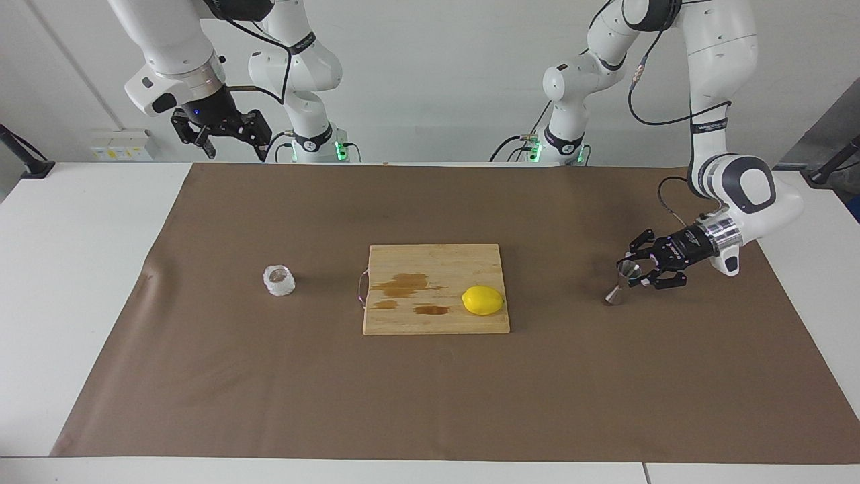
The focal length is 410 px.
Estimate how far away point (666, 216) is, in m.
1.139
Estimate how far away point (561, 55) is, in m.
1.623
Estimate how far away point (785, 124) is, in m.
1.911
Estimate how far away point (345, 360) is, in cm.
89.5
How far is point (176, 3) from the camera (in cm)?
49.8
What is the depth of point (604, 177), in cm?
121.8
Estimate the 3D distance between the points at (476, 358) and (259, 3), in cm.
75.0
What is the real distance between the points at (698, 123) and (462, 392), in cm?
76.0
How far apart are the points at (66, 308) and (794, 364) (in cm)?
164.4
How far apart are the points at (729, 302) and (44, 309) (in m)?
1.612
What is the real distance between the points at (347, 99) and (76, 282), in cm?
116.8
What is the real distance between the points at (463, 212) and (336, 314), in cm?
44.4
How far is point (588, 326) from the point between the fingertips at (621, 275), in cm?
14.0
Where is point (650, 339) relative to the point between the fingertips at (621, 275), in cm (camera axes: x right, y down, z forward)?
7.8, 14.5, 3.1
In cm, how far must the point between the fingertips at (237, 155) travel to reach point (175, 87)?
20.7
